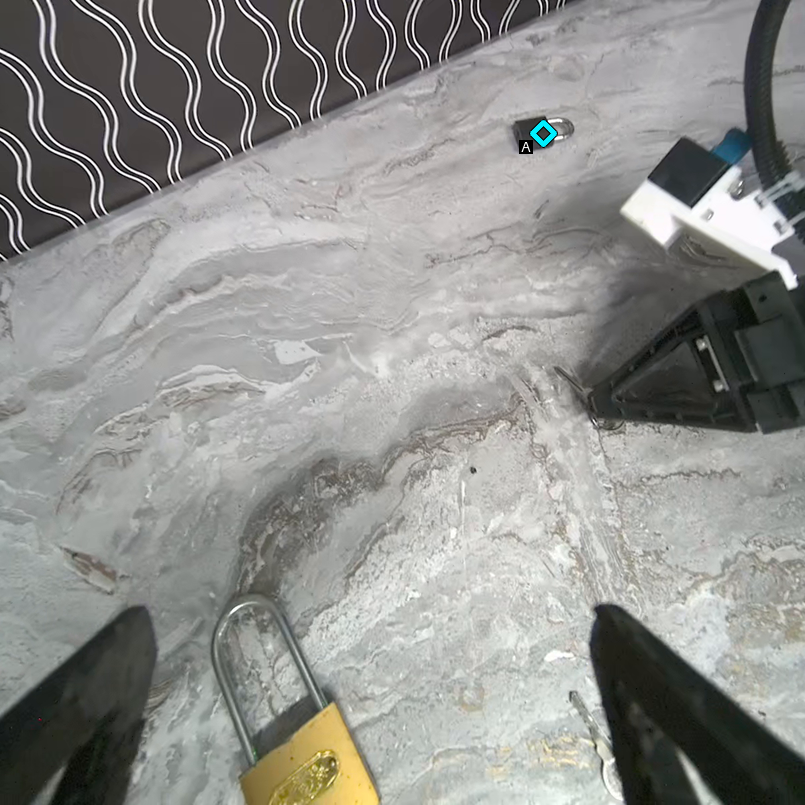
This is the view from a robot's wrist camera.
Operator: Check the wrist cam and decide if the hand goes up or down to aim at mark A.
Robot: Up
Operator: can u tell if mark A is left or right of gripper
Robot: Right
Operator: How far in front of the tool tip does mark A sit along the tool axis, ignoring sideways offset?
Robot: 15.6 in
